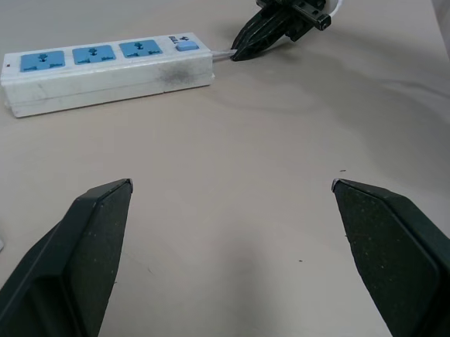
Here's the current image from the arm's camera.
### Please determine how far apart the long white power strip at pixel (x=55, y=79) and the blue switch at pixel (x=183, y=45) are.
Around 11.3 cm.

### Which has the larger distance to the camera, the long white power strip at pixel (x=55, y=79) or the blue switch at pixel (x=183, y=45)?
The blue switch.

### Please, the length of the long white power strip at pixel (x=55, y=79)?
Around 16.9 cm.

